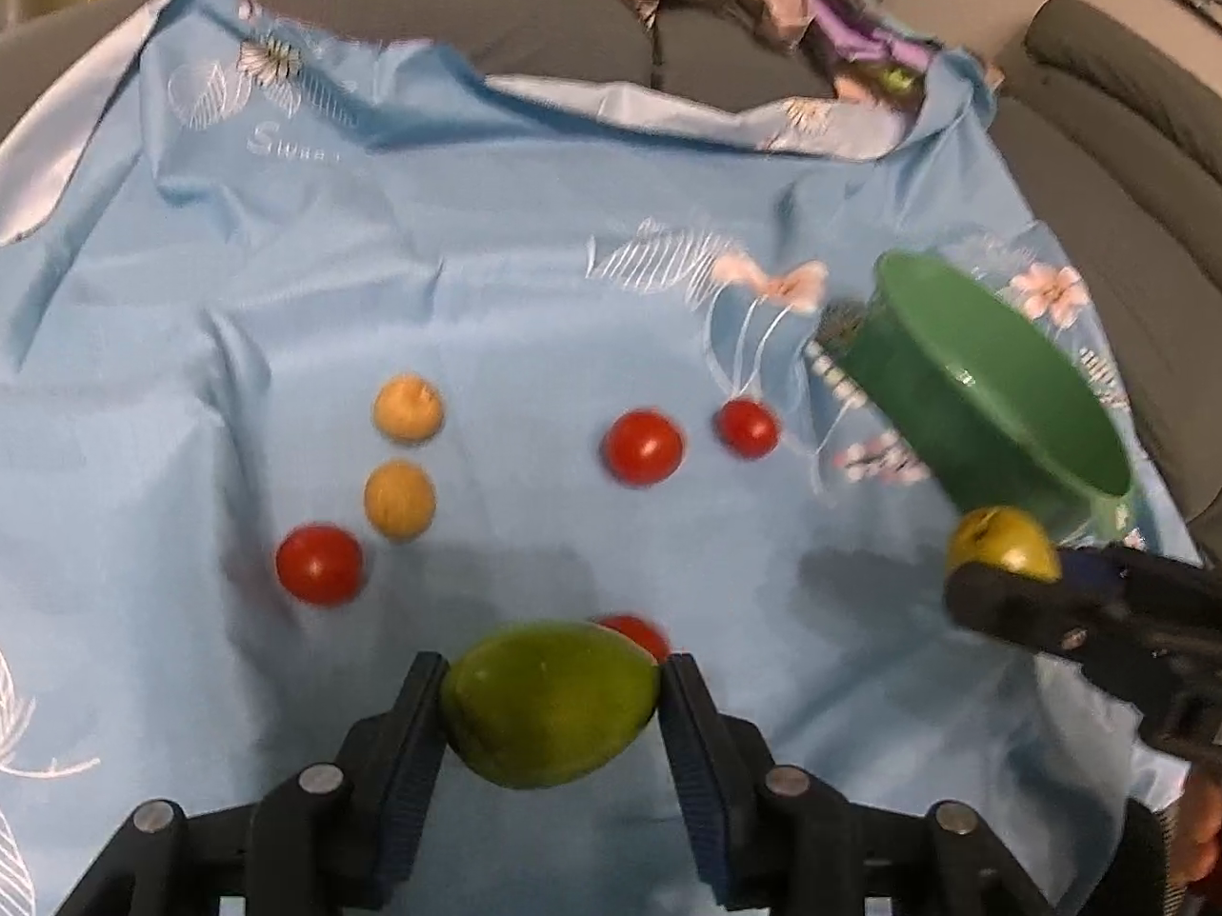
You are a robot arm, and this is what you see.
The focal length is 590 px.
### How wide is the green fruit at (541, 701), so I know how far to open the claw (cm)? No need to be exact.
4 cm

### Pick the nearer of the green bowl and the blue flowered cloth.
the green bowl

